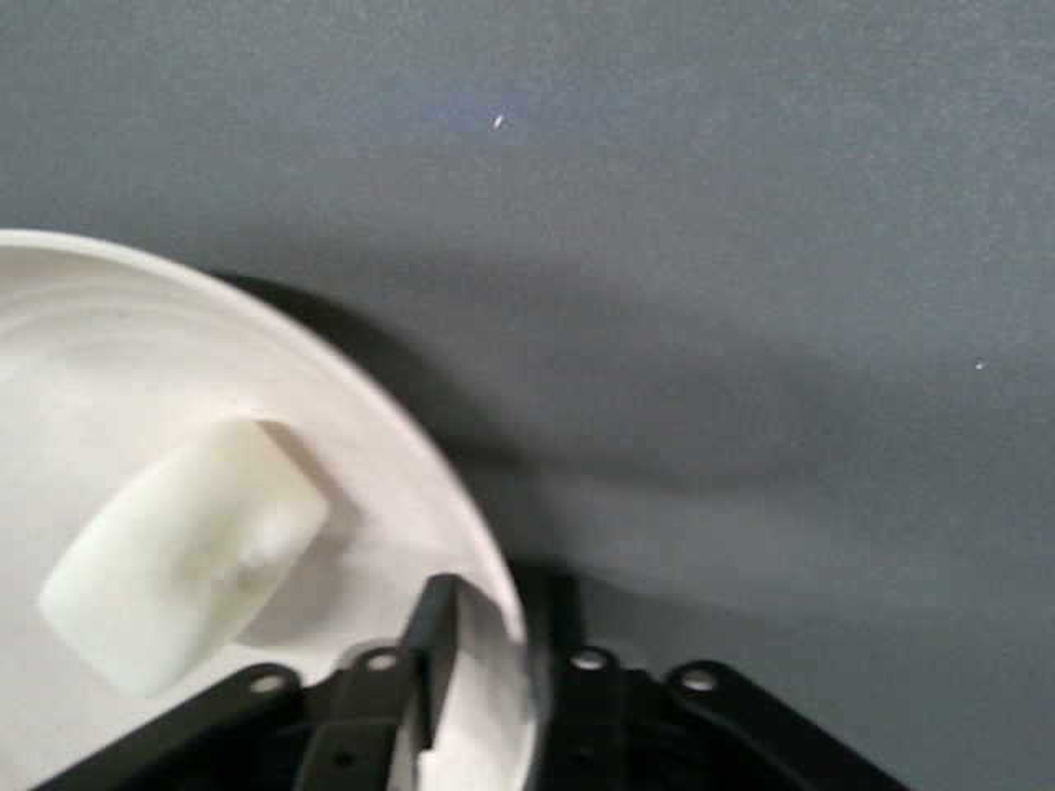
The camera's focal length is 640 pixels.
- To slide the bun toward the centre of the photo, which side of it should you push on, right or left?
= left
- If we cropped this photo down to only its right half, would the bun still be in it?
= no
